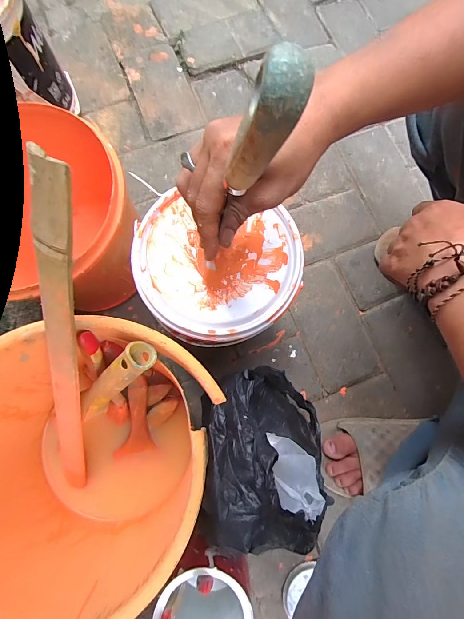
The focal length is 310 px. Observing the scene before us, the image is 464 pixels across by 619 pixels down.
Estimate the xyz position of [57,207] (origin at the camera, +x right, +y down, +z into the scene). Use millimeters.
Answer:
(-105, -62, 186)

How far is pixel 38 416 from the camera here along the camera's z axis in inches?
15.35

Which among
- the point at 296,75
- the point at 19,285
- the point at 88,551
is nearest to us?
the point at 296,75

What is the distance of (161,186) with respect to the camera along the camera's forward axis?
0.544 m

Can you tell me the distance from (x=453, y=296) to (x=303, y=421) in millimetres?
264

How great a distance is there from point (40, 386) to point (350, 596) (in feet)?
1.163

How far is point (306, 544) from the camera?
0.941ft

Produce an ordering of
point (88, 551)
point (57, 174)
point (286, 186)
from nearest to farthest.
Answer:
point (57, 174)
point (286, 186)
point (88, 551)

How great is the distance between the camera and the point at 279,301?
0.315 m

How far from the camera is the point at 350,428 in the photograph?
1.471 ft

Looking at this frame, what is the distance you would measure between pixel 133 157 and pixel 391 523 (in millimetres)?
622

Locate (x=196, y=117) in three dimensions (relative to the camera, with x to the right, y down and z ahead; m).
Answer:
(-0.067, -0.361, 0.580)

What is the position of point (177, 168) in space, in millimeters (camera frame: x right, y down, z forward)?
(-97, -250, 548)

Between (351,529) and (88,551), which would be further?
(88,551)

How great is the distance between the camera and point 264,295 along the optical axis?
317 mm

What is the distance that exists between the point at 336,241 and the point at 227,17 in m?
0.514

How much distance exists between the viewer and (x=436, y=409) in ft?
1.575

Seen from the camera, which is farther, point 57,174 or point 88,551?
point 88,551

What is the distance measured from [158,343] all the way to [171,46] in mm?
650

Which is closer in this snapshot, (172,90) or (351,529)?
(351,529)

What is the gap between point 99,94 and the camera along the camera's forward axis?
0.591m

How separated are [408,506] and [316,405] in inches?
11.52

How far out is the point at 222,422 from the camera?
0.341m
